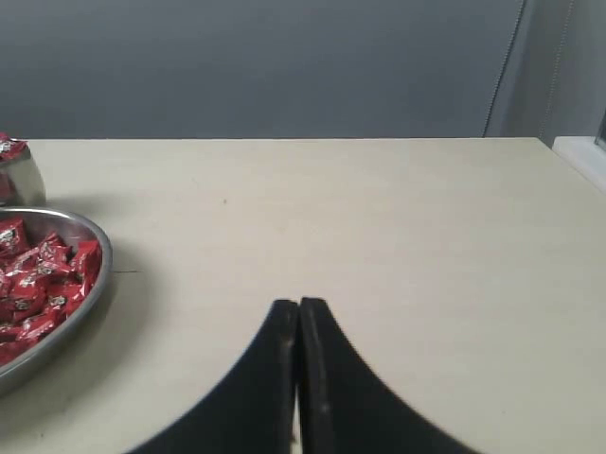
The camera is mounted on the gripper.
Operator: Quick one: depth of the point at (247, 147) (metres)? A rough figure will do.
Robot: I'd say 0.66m.
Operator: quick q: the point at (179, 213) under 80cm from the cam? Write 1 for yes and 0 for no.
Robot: 1
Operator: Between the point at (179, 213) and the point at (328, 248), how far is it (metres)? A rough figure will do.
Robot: It comes to 0.17m.
